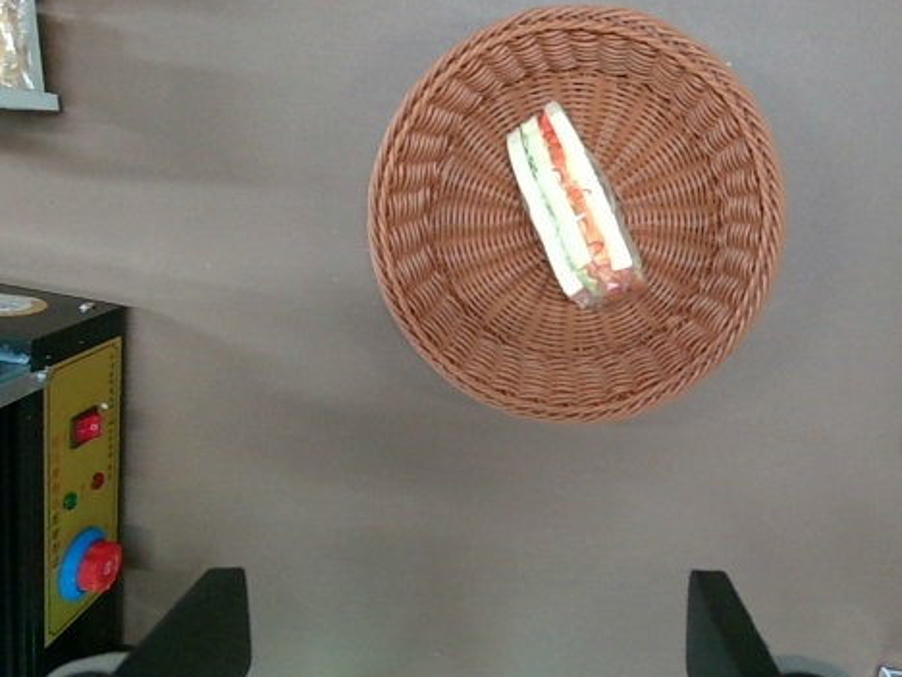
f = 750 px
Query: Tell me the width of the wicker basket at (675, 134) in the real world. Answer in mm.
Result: Somewhere near 287 millimeters.
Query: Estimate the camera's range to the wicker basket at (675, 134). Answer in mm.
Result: Roughly 547 millimeters.
